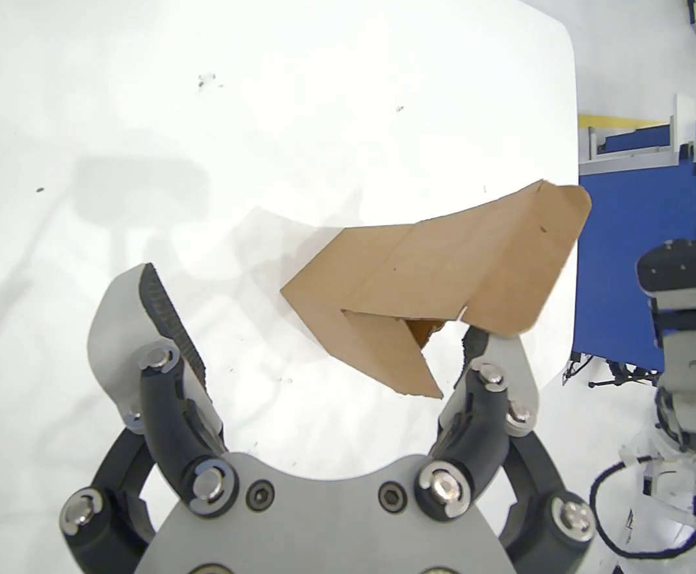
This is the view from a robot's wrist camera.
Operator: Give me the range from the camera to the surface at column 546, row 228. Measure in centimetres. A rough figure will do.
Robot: ~11 cm
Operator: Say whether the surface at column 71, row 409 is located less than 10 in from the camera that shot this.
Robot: Yes
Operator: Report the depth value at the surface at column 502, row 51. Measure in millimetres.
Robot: ~373 mm
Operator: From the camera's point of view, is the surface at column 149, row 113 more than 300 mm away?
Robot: No
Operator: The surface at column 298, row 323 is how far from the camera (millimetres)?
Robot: ~249 mm
